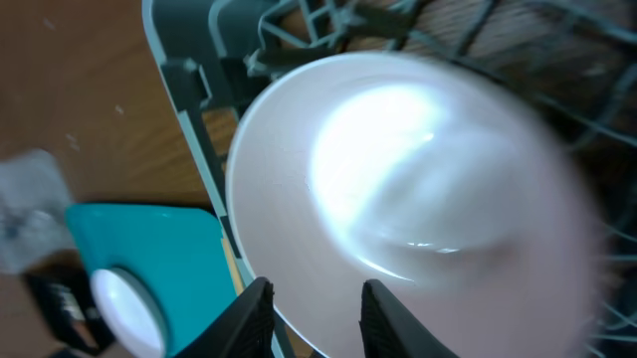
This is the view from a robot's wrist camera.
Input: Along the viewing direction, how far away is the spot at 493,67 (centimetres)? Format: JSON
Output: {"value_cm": 18.4}
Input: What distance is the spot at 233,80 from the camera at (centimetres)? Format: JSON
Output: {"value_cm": 21.4}
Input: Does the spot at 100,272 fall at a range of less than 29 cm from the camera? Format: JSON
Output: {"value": false}
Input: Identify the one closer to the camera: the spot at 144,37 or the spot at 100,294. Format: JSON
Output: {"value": "spot at 144,37"}
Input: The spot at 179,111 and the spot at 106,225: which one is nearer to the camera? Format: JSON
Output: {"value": "spot at 179,111"}
